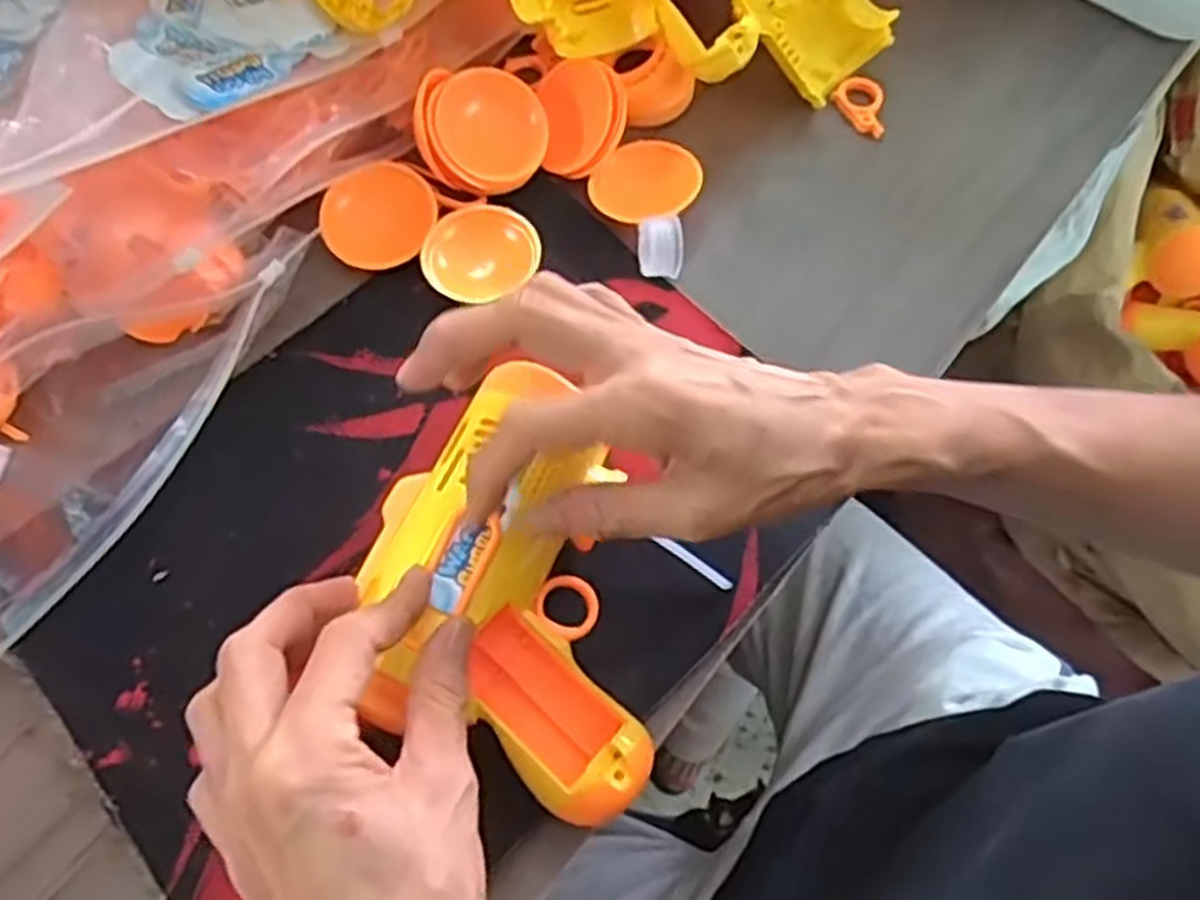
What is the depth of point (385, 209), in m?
0.424
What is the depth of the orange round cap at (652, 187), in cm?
44.7
